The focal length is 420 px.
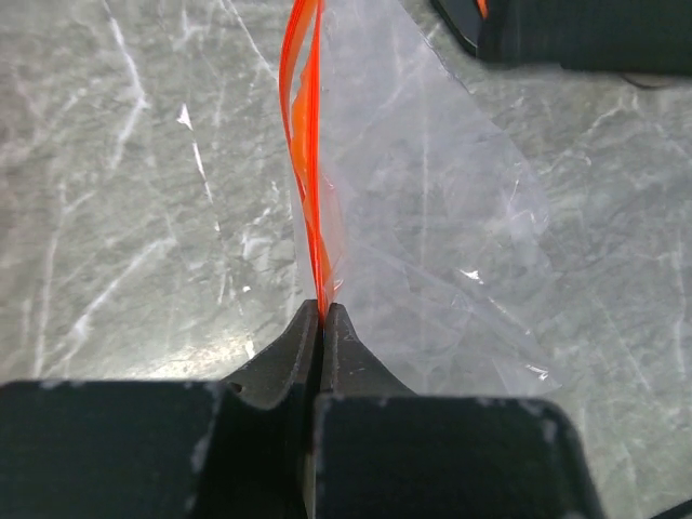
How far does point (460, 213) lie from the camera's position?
36.1cm

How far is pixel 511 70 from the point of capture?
1.342ft

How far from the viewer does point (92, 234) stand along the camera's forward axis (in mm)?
326

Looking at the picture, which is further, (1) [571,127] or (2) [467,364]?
(1) [571,127]

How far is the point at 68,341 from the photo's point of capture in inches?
11.93

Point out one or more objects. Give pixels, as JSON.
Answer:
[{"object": "zipper", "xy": [308, 184]}, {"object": "clear bag", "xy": [433, 227]}]

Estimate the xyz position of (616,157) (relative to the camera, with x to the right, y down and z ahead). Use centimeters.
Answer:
(25.6, -9.9, 39.3)

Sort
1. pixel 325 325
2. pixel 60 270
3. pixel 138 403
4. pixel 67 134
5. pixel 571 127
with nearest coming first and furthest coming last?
pixel 138 403, pixel 325 325, pixel 60 270, pixel 67 134, pixel 571 127

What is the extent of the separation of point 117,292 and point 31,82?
0.204 metres

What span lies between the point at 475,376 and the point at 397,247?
0.386 feet

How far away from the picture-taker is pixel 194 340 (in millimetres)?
312

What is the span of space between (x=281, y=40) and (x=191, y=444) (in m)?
0.427

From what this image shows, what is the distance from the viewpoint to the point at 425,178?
36.7 centimetres

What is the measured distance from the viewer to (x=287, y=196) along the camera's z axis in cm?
35.0

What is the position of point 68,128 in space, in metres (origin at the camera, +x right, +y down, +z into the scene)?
(-0.230, -0.112, 0.349)

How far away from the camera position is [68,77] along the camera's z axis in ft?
1.187

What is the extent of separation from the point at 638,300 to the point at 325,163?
11.39 inches

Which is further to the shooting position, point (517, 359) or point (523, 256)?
point (523, 256)
